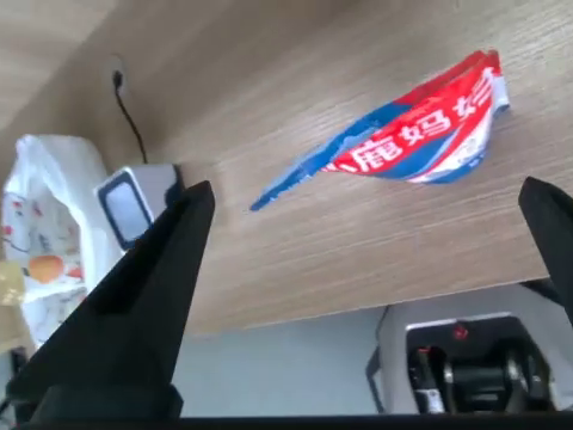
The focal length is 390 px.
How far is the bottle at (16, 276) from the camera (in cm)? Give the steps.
Actual size ≈ 5.5 cm
Opposite edges: (15, 262), (20, 303)
Apparent size = sqrt((20 - 15)^2 + (303 - 262)^2) = 41 px
Depth = focal length * actual size / apparent size = 390 * 5.5 / 41 = 52.3 cm
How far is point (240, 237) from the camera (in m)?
0.46
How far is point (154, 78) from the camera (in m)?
0.51
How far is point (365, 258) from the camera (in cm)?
38.3
